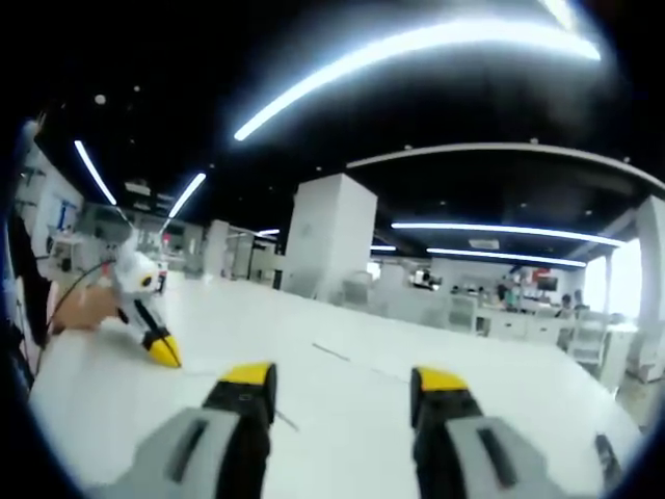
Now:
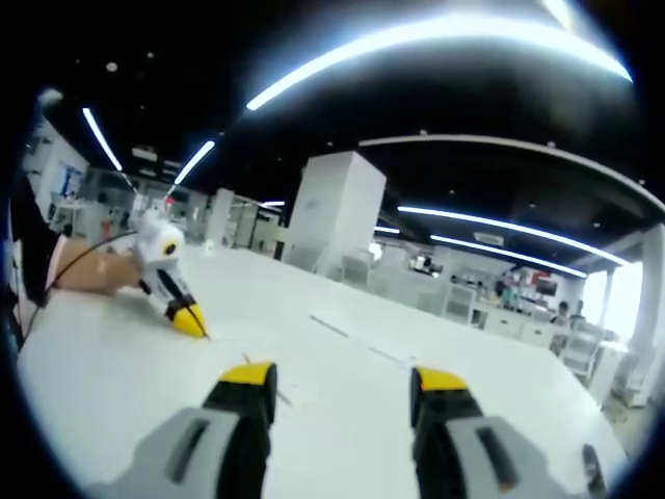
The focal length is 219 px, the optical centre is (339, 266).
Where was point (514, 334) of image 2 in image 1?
[520, 335]
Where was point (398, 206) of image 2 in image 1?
[392, 223]
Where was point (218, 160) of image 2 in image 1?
[211, 192]
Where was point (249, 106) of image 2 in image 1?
[237, 137]
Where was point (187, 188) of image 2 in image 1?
[182, 221]
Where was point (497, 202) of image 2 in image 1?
[488, 207]
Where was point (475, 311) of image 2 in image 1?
[478, 318]
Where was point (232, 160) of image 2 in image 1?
[224, 191]
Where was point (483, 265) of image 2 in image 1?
[482, 271]
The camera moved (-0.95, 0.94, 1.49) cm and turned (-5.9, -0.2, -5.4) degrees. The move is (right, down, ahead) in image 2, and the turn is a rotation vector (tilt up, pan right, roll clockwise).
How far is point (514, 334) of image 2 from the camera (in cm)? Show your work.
In image 1: (520, 335)
Lens distortion: too large to triangulate
Estimated depth ~ 156.9 cm
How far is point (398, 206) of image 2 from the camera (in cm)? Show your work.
In image 1: (392, 223)
Lens distortion: small
With the camera's turn undone = (392, 223) rotated by (5.9, 0.2, 5.4) degrees = (399, 204)
Parallax in y = 204 - 206 = -2 px, too small to triangulate
Estimated depth ~ 487.9 cm
